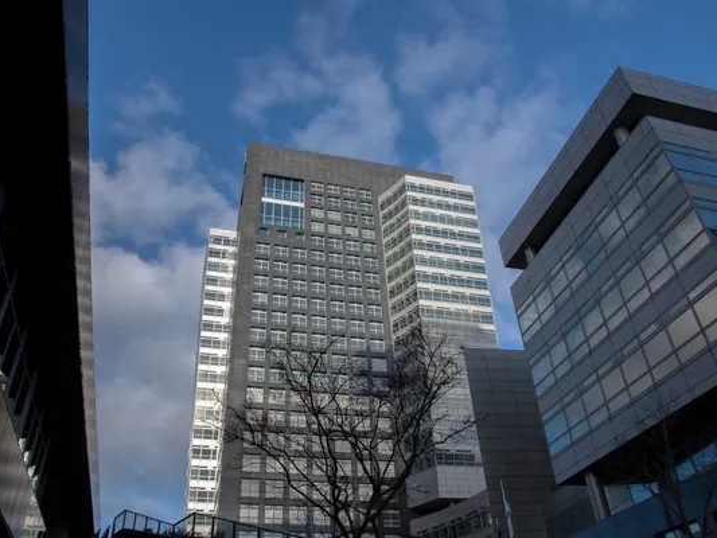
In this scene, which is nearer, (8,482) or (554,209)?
(8,482)

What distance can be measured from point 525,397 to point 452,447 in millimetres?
19760

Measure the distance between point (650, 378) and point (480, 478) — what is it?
42.6 m

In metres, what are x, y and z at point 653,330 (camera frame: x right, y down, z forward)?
(14.11, 2.93, 29.98)

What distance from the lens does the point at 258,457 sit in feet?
244

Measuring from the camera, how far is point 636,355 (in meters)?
30.8

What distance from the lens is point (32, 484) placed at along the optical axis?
27392mm

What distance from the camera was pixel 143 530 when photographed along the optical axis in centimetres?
2511

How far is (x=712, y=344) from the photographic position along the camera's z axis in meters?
26.5

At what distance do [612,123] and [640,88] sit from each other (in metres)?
2.35

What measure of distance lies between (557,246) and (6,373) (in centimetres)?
3192

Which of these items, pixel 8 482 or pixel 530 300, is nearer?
pixel 8 482

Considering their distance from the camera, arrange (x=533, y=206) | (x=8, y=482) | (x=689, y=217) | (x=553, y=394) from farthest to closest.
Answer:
(x=533, y=206) → (x=553, y=394) → (x=689, y=217) → (x=8, y=482)

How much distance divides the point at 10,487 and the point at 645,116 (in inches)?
1340

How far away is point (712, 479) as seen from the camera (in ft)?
82.7

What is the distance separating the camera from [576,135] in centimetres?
4030

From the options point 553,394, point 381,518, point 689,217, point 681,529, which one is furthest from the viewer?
point 381,518

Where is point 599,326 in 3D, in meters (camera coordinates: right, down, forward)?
(13.15, 3.13, 34.20)

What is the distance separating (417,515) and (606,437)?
45295 millimetres

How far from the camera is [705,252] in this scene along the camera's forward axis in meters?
27.4

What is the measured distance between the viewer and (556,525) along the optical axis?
139ft

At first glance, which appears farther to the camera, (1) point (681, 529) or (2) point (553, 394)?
(2) point (553, 394)

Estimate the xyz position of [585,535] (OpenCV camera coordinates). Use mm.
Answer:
(12170, 14295, 33506)
